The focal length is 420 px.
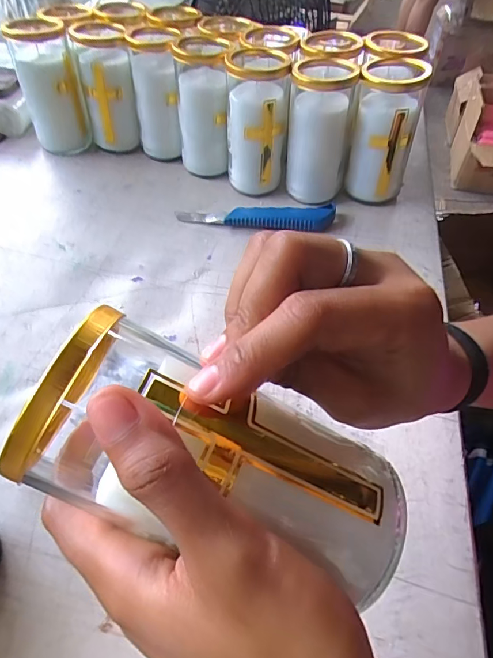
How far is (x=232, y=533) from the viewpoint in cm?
11.8

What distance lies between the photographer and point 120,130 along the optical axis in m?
0.55

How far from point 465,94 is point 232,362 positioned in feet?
8.18

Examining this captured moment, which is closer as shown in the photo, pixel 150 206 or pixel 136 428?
pixel 136 428

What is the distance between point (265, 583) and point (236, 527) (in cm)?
1.6

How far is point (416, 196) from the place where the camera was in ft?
1.73

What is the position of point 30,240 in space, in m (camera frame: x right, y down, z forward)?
(-0.230, -0.094, 0.451)

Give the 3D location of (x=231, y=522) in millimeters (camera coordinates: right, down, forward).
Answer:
(-4, 55, 120)

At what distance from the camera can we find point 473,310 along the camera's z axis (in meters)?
0.54

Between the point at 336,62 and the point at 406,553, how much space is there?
45.9 centimetres

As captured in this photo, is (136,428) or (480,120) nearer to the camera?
(136,428)

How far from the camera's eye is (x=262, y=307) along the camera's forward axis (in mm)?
144

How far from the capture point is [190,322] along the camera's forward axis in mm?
388

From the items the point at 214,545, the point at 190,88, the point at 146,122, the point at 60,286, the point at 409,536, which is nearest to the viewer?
the point at 214,545

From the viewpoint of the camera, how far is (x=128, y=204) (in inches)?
19.66

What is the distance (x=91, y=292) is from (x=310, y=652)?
0.36 metres

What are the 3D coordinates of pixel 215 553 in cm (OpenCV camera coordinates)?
(-0.8, 6.1, 11.5)

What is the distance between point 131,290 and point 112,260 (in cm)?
5.1

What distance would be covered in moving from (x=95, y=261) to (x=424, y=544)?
14.90 inches

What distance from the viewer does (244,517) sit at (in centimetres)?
12.3

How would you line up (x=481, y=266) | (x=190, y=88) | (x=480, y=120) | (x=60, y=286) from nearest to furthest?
(x=60, y=286)
(x=190, y=88)
(x=481, y=266)
(x=480, y=120)

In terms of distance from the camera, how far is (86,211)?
19.18 inches

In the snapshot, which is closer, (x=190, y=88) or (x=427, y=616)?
(x=427, y=616)
